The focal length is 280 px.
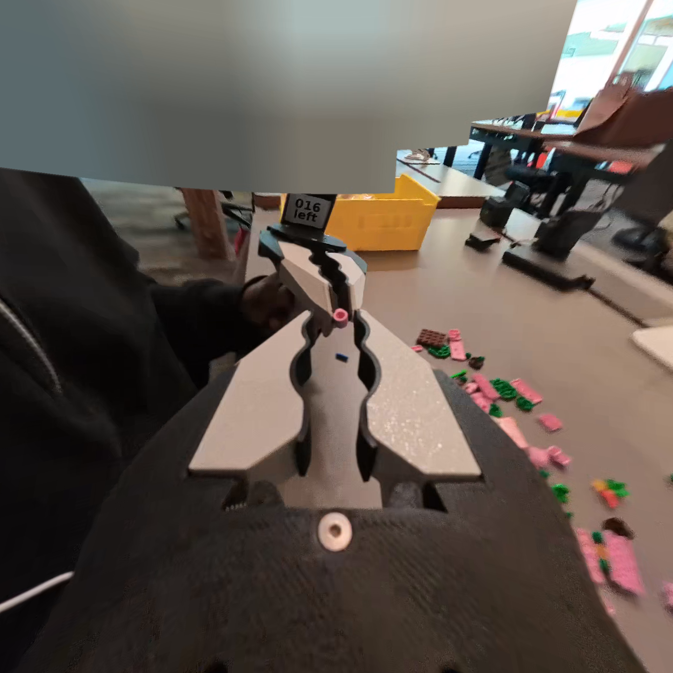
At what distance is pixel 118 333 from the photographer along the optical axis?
18.7 centimetres

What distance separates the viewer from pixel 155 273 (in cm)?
183.0

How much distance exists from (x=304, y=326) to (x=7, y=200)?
0.172 metres

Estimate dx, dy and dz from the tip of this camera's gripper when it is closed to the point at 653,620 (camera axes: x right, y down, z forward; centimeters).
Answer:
(20.2, 19.6, 2.7)

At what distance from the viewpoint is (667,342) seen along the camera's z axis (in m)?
0.387

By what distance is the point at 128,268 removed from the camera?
250 millimetres

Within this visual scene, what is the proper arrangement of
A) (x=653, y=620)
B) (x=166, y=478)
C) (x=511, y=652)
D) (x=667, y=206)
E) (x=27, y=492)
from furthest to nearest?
(x=667, y=206) → (x=653, y=620) → (x=27, y=492) → (x=166, y=478) → (x=511, y=652)

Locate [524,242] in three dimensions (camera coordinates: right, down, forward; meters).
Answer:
(0.426, -0.212, 0.639)

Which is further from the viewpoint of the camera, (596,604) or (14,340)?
(14,340)

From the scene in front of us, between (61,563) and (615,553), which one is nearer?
(61,563)

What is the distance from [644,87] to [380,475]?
8.056 meters

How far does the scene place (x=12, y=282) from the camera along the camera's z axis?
5.49 inches

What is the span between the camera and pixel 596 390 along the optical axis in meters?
0.322

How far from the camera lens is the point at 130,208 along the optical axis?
9.052 feet

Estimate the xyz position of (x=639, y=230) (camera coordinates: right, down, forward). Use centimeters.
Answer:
(271.6, -95.3, 253.1)

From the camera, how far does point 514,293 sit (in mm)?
475

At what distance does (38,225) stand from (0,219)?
0.015 meters

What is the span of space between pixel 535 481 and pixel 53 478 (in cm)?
18.9

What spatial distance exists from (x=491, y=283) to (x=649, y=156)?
1908 mm

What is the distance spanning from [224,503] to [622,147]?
106.41 inches

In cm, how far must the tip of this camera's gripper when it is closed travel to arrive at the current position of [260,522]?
11.3

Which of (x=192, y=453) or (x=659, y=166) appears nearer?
(x=192, y=453)

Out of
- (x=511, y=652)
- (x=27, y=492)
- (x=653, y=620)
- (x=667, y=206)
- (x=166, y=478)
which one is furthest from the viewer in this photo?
(x=667, y=206)

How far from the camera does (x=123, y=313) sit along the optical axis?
201 mm

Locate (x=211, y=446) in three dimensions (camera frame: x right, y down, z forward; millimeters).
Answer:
(-30, 27, 68)

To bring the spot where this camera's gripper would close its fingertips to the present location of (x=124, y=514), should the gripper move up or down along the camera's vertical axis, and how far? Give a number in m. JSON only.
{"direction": "down", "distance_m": 0.049}

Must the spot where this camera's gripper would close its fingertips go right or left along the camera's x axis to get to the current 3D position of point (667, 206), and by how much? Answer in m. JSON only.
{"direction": "right", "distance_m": 0.392}
